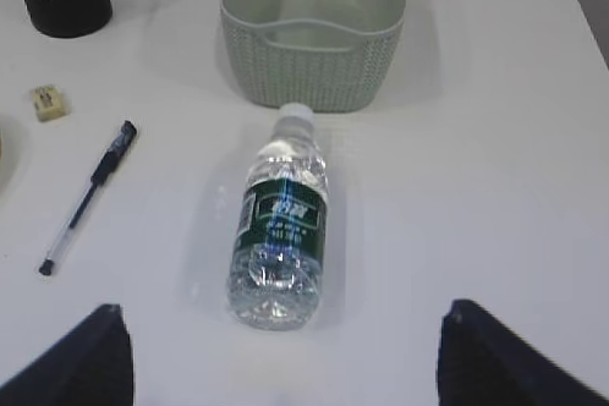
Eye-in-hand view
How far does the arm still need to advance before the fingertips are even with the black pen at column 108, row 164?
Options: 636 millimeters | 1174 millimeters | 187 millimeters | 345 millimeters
345 millimeters
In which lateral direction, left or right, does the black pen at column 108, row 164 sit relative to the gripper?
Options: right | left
left
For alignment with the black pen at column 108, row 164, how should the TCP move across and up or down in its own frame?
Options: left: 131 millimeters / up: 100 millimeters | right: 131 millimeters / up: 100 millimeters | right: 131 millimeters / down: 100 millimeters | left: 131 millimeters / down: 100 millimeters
left: 131 millimeters / down: 100 millimeters
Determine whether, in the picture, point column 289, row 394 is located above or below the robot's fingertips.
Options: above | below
below
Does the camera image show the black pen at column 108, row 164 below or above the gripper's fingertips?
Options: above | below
above
